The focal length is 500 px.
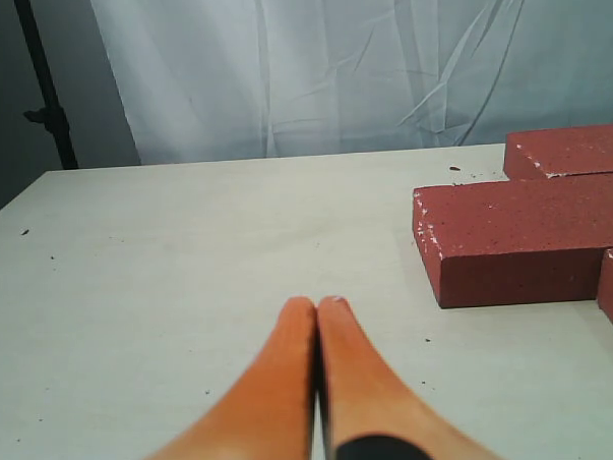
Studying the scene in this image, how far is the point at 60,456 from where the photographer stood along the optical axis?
1.046 ft

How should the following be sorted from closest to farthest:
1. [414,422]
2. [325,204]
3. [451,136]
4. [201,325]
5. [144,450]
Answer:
[414,422] → [144,450] → [201,325] → [325,204] → [451,136]

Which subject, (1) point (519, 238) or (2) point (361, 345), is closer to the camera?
(2) point (361, 345)

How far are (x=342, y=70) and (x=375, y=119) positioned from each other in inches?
3.38

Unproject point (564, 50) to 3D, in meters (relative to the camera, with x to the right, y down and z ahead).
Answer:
(0.343, -0.239, 0.657)

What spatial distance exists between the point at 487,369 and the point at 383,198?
260 mm

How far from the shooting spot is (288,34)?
25.50 inches

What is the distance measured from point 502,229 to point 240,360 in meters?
0.226

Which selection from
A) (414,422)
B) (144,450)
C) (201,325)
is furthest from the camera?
(201,325)

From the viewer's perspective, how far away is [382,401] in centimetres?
7.5

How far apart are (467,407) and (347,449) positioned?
28.8 centimetres

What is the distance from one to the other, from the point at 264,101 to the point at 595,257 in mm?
470

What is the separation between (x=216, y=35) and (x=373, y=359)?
0.640 m

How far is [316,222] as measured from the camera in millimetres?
534

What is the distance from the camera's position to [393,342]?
0.375 m

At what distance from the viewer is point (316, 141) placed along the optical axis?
2.389 ft

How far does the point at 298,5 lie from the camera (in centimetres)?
62.9

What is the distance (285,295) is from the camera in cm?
43.3

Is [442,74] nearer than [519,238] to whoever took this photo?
No

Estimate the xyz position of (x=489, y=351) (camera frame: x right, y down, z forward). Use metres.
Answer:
(0.129, 0.085, 0.359)

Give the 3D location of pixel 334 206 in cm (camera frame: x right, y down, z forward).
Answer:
(3.2, -2.7, 56.1)

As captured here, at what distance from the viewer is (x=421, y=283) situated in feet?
1.409
